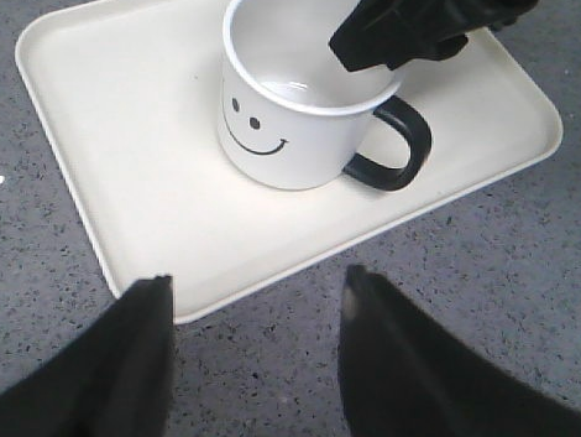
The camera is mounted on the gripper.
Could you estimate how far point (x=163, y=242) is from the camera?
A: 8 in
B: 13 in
B
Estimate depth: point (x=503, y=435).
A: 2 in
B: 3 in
B
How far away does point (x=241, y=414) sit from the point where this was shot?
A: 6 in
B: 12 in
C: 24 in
B
